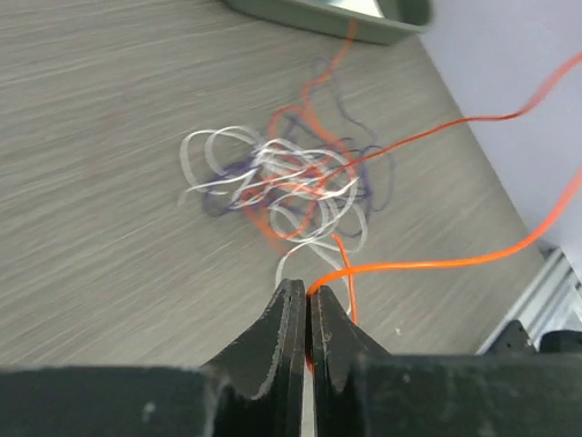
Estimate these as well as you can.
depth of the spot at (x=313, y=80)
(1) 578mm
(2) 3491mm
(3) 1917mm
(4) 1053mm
(1) 578mm
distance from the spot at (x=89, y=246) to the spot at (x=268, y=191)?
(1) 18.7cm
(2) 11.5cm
(1) 18.7cm
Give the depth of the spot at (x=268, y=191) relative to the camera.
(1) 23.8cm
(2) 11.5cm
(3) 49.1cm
(3) 49.1cm
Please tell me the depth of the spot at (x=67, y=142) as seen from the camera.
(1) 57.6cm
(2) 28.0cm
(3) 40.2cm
(3) 40.2cm
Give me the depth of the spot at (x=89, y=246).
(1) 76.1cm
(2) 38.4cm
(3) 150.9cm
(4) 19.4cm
(2) 38.4cm
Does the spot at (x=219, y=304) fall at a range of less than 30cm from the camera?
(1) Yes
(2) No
(2) No
